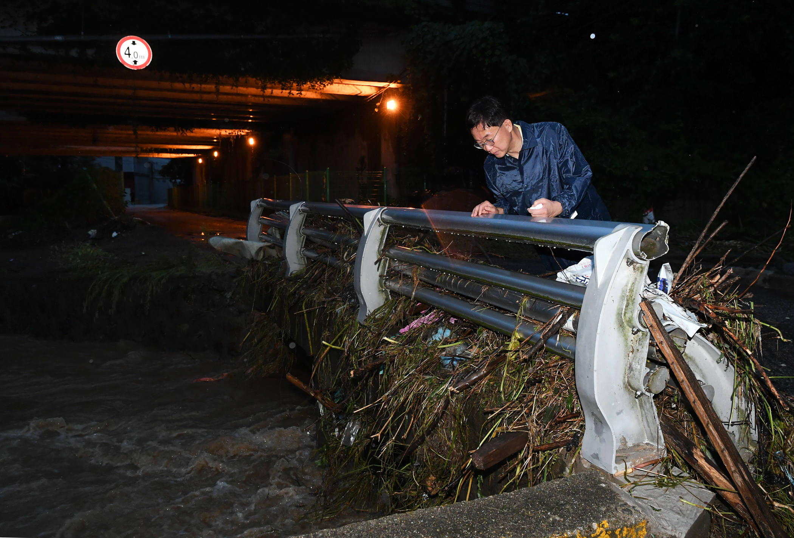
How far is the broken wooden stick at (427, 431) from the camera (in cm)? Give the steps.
Opposite edges: (449, 400), (398, 466)
Real size ≈ 40.3 cm
Size in pixels = √((449 - 398)² + (466 - 400)²) = 83 px
Focal length ≈ 530 px
Distance = focal length × real size / size in pixels = 530 × 40.3 / 83 = 257.3 cm
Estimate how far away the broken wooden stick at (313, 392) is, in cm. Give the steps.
Opposite edges: (286, 373), (335, 408)
Real size ≈ 41.2 cm
Size in pixels = √((335 - 286)² + (408 - 373)²) = 60 px
Distance = focal length × real size / size in pixels = 530 × 41.2 / 60 = 363.9 cm
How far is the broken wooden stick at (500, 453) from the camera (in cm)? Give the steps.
Opposite edges: (472, 463), (527, 432)
Real size ≈ 25.0 cm
Size in pixels = √((527 - 472)² + (463 - 432)²) = 63 px
Distance = focal length × real size / size in pixels = 530 × 25.0 / 63 = 210.3 cm
